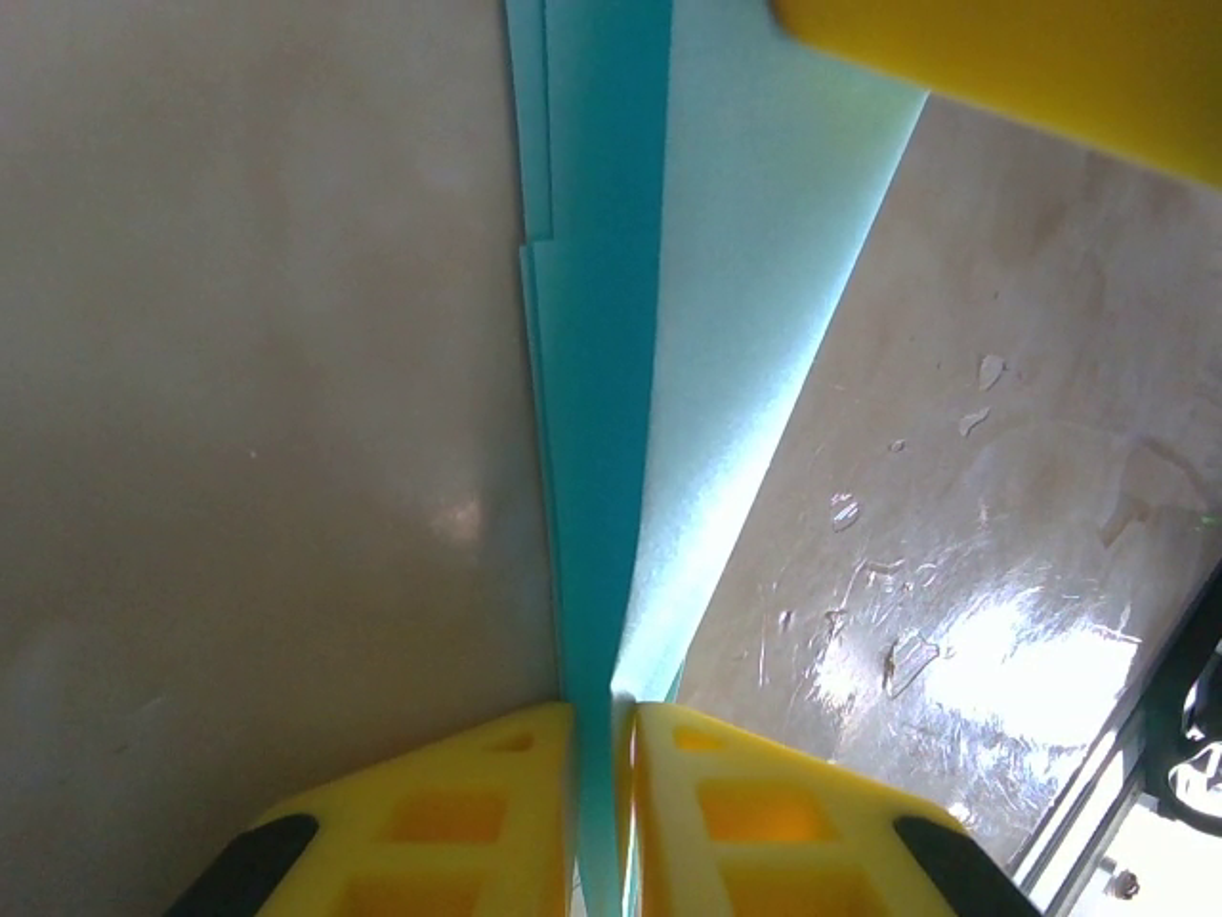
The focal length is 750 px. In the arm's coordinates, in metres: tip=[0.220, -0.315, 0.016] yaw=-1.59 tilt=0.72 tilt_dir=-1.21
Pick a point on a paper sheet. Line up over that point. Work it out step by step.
Paper sheet: at (650, 287)
Spot straight below the gripper: (604, 739)
Offset right in the picture ≈ 0.003 m
Offset up in the picture ≈ 0.055 m
Picture right, in the arm's axes = (cos(yaw), sin(yaw)) = (cos(-1.59), sin(-1.59)) = (-0.019, -1.000)
Picture up, in the arm's axes = (-sin(yaw), cos(yaw)) = (1.000, -0.019)
Move = offset right × picture right + offset up × picture up = 0.003 × (-0.019, -1.000) + 0.055 × (1.000, -0.019) = (0.055, -0.004) m
New position = tip + move = (0.220, -0.315) + (0.055, -0.004) = (0.275, -0.319) m
Distance to move = √(0.055² + (-0.004)²) = 0.055 m
Already lined up (within 0.02 m)? 0.055 ≥ 0.02, so no
